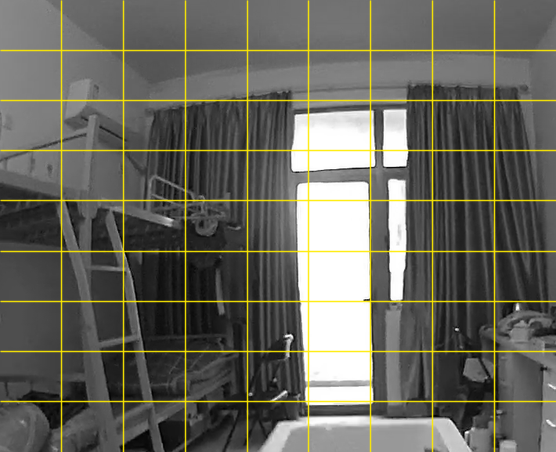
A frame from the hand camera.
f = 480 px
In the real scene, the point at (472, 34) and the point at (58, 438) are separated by 3.82 m, point to point.
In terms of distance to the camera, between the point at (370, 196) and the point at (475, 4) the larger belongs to the point at (370, 196).
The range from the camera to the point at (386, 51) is 3.95 m.
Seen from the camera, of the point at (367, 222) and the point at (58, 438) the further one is the point at (367, 222).
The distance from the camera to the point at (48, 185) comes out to 1.74 m.
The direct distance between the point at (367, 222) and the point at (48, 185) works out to 2.77 m.
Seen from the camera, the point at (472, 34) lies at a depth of 3.52 m.
